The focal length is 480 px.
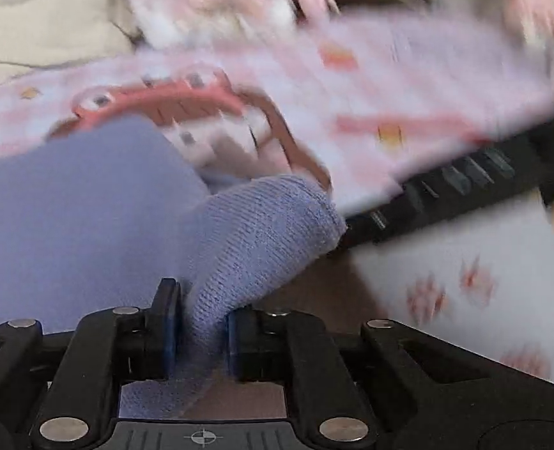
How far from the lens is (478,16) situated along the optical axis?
1.884 feet

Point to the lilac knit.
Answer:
(51,225)

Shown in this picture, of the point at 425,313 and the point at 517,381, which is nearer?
the point at 517,381

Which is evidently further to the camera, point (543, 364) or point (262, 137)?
point (262, 137)

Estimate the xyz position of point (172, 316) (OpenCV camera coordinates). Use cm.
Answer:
(-2.4, 2.2, 11.2)

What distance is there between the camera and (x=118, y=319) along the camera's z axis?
0.10 m

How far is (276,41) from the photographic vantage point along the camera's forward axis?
48.2 centimetres

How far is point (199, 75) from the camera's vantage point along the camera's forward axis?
428mm

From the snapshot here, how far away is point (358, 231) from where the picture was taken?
187mm

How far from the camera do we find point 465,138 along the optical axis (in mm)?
373

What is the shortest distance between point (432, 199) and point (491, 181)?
0.94 inches

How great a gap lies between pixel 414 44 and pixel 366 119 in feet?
0.58

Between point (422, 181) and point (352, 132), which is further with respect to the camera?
point (352, 132)

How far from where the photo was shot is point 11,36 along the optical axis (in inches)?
16.52

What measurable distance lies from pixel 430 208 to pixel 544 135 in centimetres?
4.8

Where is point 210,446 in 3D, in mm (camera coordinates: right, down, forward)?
(-8, 30, 58)

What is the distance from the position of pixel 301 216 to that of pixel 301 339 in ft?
0.14

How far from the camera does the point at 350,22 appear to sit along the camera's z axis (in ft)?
1.74
